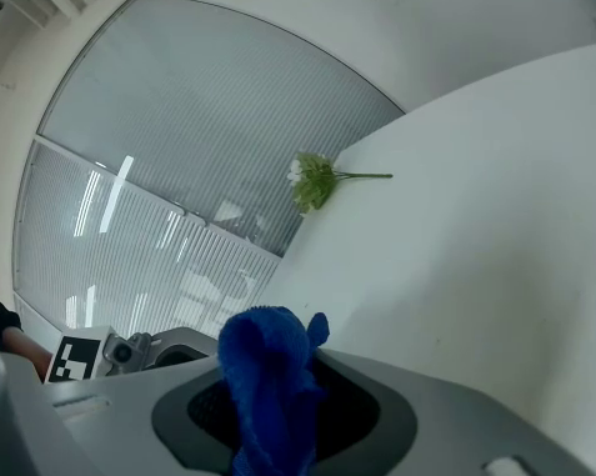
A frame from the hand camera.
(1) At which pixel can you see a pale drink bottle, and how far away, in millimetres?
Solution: not found
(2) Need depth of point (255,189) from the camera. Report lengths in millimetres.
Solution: 804
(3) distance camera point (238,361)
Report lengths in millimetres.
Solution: 59
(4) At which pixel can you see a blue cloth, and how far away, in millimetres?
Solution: (266,391), 62 millimetres
